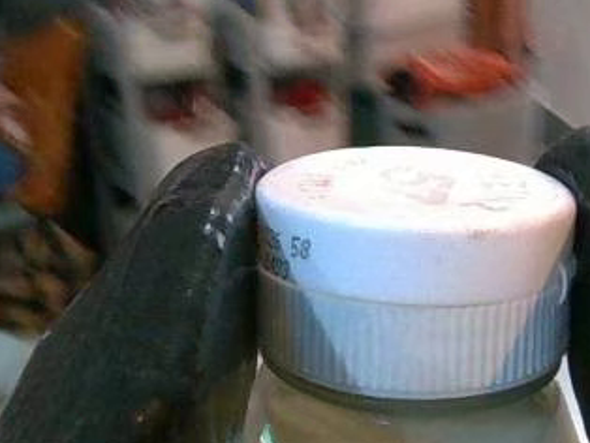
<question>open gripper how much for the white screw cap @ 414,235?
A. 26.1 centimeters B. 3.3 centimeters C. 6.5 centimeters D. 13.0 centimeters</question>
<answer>B. 3.3 centimeters</answer>
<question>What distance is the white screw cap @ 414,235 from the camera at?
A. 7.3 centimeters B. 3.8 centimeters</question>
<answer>A. 7.3 centimeters</answer>
